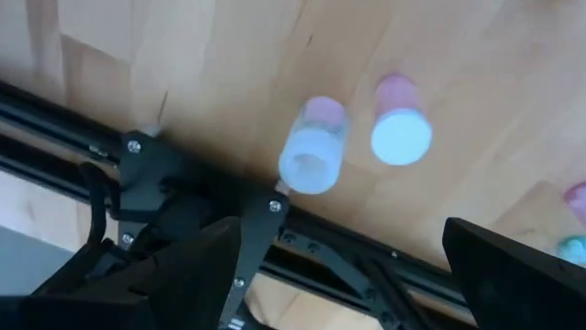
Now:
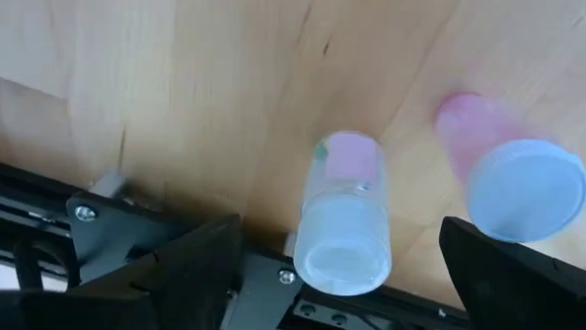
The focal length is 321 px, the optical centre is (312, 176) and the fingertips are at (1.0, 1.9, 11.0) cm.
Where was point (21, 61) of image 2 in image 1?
[105, 36]
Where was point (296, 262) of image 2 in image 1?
[280, 165]
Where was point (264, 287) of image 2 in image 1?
[258, 215]
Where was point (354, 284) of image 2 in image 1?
[315, 184]
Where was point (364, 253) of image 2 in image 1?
[322, 160]
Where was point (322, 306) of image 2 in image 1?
[301, 235]
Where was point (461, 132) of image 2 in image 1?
[385, 100]
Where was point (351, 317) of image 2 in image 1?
[324, 247]
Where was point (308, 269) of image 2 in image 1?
[288, 168]
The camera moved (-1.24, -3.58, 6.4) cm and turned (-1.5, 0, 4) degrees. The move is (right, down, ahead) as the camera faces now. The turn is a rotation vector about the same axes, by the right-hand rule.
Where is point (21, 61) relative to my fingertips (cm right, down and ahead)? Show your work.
Match in image 1: (105, 36)
Lens distortion: small
Corrected for the turn = (105, 36) rotated by (1.5, 0, -4) degrees = (93, 41)
Shift in x = 93 - 21 = 72 px
Pixels from centre = 93 - 312 = -219 px
Depth = (focal length · move right - pixels from centre · move ahead) / shift = (321 · (-1.24) - (-219) · 6.4) / 72 = (-398.04 - (-1401.6)) / 72 = 1003.56 / 72 = 13.9 cm
Right of the camera ≈ -12.8 cm
Down from the camera ≈ -5.0 cm
Offset = (right, down, depth) - fingertips = (-12.8, -5.0, 13.9) - (1.0, 1.9, 11.0) = (-13.8, -6.9, 2.9) cm
Would closing now pinch that exact spot? no
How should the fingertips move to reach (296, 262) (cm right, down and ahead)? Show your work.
Match in image 1: (280, 165)
Lens distortion: small
Corrected for the turn = (280, 165) rotated by (1.5, 0, -4) degrees = (279, 159)
Shift in y = 159 - 262 = -103 px
Pixels from centre = 159 - 176 = -17 px
Depth = (focal length · move down - pixels from centre · move ahead) / shift = (321 · (-3.58) - (-17) · 6.4) / (-103) = (-1149.18 - (-108.8)) / (-103) = -1040.38 / (-103) = 10.1 cm
Right of the camera = (x - centre x) · depth / focal length = (296 - 312) · 10.1 / 321 = -0.5 cm
Down from the camera = (y - centre y) · depth / focal length = (262 - 176) · 10.1 / 321 = 2.7 cm
Offset = (right, down, depth) - fingertips = (-0.5, 2.7, 10.1) - (1.0, 1.9, 11.0) = (-1.5, 0.8, -0.9) cm
Would closing now pinch that exact spot? yes
